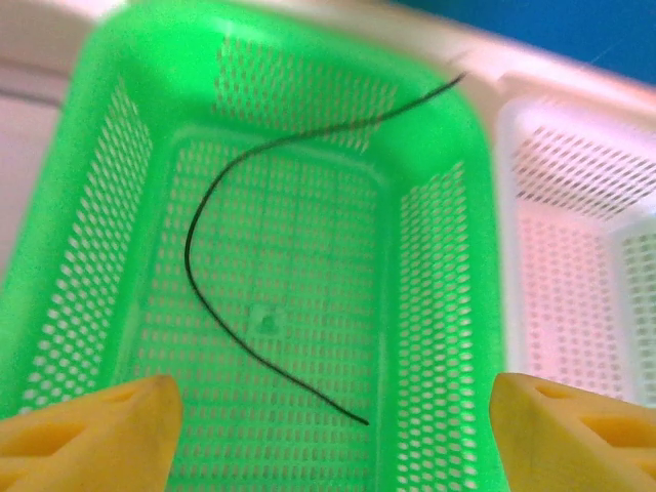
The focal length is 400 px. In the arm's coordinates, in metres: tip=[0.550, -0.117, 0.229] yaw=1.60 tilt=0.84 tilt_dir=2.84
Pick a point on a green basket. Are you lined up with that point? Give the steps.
Green basket: pixel (344, 246)
Where the gripper would land if lowered vertically: (234, 390)
Gap right in the image ≈ 0.082 m
Gap up in the image ≈ 0.113 m
Image right, in the arm's axes = (cos(yaw), sin(yaw)) = (cos(1.60), sin(1.60)) = (-0.029, 1.000)
Image up, in the arm's axes = (-sin(yaw), cos(yaw)) = (-1.000, -0.029)
Move = gap right × image right + gap up × image up = 0.082 × (-0.029, 1.000) + 0.113 × (-1.000, -0.029) = (-0.115, 0.079) m
Target = tip + move = (0.550, -0.117) + (-0.115, 0.079) = (0.435, -0.038) m
Length of the move = √((-0.115)² + 0.079²) = 0.140 m
Lined up (within 0.02 m)? 0.140 ≥ 0.02, so no
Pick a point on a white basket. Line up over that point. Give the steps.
White basket: pixel (581, 166)
Where the gripper would land if lowered vertically: (234, 390)
Gap right in the image ≈ 0.287 m
Gap up in the image ≈ 0.188 m
Image right, in the arm's axes = (cos(yaw), sin(yaw)) = (cos(1.60), sin(1.60)) = (-0.029, 1.000)
Image up, in the arm's axes = (-sin(yaw), cos(yaw)) = (-1.000, -0.029)
Move = gap right × image right + gap up × image up = 0.287 × (-0.029, 1.000) + 0.188 × (-1.000, -0.029) = (-0.196, 0.282) m
Target = tip + move = (0.550, -0.117) + (-0.196, 0.282) = (0.354, 0.165) m
Length of the move = √((-0.196)² + 0.282²) = 0.343 m
Lined up before moving (within 0.02 m)? 0.343 ≥ 0.02, so no
